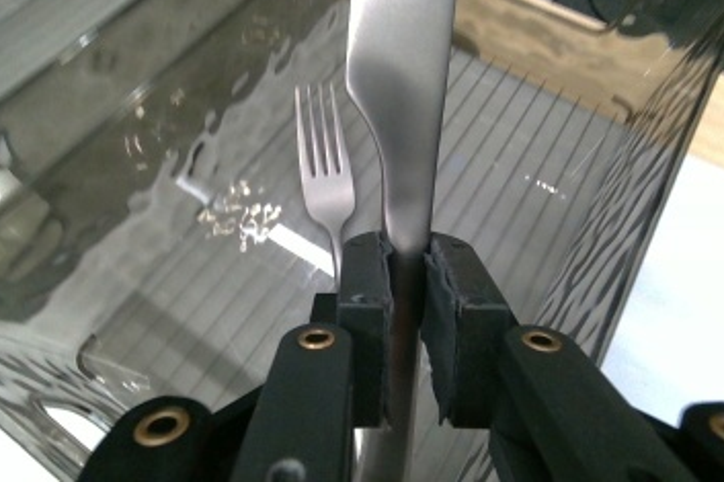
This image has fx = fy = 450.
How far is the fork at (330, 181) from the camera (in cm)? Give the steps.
True size ≈ 2.4 cm
Endpoints: (302, 187), (352, 178)
Size in pixels = √((352 - 302)² + (187 - 178)²) = 51 px
Depth = focal length × true size / size in pixels = 450 × 2.4 / 51 = 21.2 cm
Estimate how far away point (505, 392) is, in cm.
7.0
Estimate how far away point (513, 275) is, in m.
0.193
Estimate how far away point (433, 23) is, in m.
0.082
